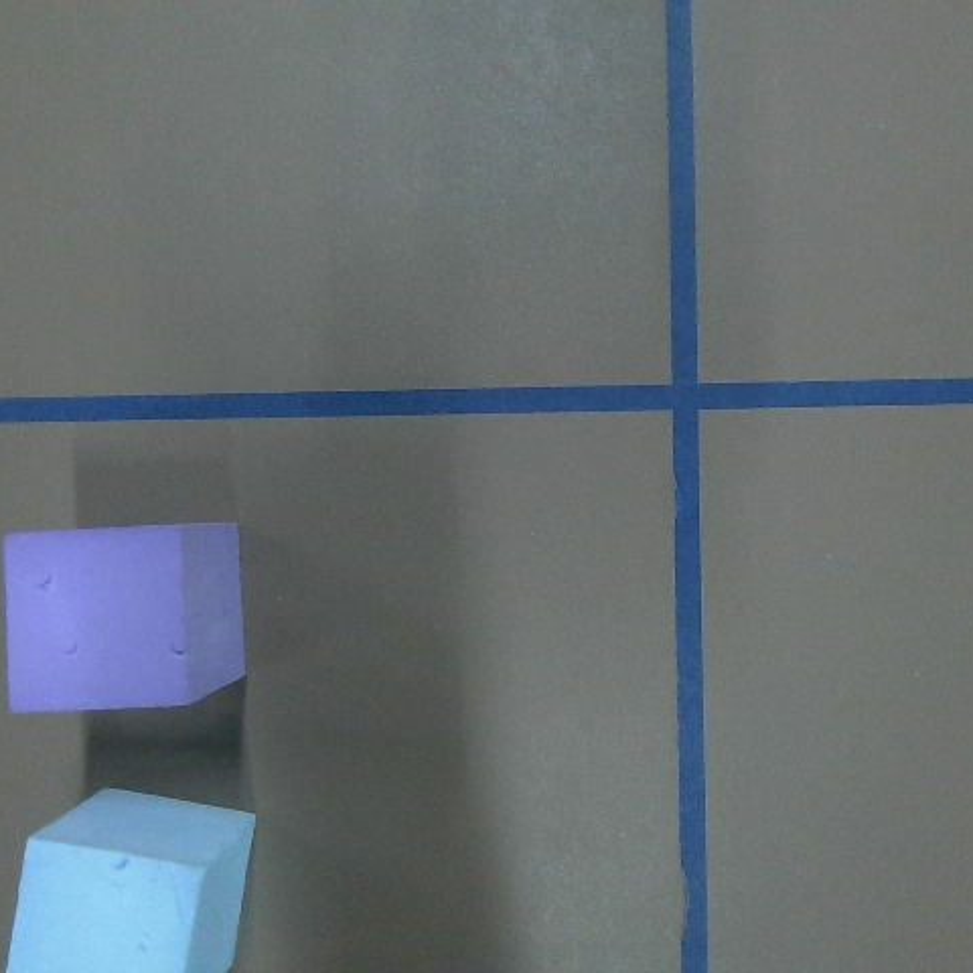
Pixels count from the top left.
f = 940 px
how far away is the purple block from the camera in this shot about 311 mm
Do you know how wide the purple block is? about 80 mm
